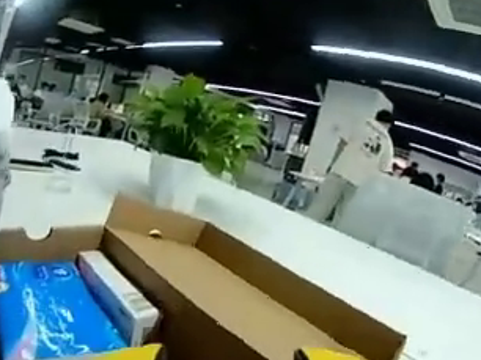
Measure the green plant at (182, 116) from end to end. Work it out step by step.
True span ≈ 34.3 cm
Edge pixels: (138, 99), (262, 148)
Apparent span = sqrt((262 - 138)^2 + (148 - 99)^2) = 133 px
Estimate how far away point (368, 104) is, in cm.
492.1
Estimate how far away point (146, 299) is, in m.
0.28
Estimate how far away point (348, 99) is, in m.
5.12
